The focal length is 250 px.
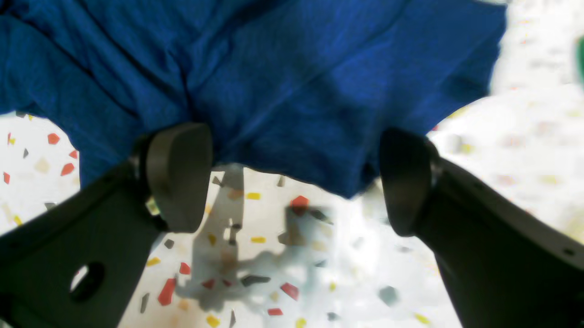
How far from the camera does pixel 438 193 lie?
0.07 meters

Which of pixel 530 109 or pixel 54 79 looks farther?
pixel 530 109

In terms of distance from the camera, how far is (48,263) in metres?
0.05

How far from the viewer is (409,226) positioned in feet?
0.26

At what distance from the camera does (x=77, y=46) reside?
134 mm

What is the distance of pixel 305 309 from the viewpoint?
17.0 cm

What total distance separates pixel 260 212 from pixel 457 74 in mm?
140

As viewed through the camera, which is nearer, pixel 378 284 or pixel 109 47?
pixel 109 47

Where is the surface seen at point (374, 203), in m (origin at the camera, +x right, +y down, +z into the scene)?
(0.055, 0.027, 0.168)

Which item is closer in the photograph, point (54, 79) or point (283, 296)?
point (54, 79)

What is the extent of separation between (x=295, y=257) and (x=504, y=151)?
15.5 centimetres

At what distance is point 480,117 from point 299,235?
0.469 feet

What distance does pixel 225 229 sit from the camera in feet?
0.56

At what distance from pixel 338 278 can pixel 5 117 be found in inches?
10.37

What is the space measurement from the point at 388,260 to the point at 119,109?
0.19 m

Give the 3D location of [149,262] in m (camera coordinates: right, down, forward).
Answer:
(-0.100, 0.069, 0.174)

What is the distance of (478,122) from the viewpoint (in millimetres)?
164

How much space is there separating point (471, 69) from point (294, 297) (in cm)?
17.2

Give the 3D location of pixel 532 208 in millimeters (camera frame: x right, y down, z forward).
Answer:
(158, 29, 163)

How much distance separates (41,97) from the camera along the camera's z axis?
0.13 meters

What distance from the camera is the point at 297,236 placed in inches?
6.69
